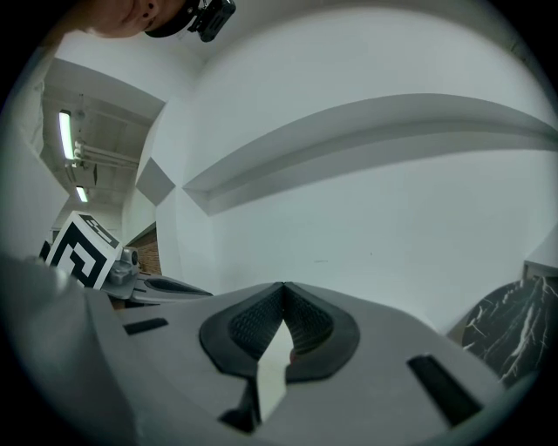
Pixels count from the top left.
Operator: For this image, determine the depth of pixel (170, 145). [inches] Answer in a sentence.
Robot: Pixel (170, 145) appears at a camera distance of 20.8 in.
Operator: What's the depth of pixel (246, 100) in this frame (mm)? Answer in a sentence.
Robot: Seen from the camera, pixel (246, 100) lies at a depth of 412 mm.
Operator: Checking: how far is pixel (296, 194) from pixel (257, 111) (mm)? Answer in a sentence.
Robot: distance from pixel (296, 194) to pixel (257, 111) is roughly 338 mm
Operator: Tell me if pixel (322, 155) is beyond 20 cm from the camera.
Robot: Yes
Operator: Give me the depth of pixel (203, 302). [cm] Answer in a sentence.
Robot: In this image, the depth of pixel (203, 302) is roughly 6.8 cm.
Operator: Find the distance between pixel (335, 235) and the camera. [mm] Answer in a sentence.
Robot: From the viewpoint of this photo, pixel (335, 235) is 430 mm away.
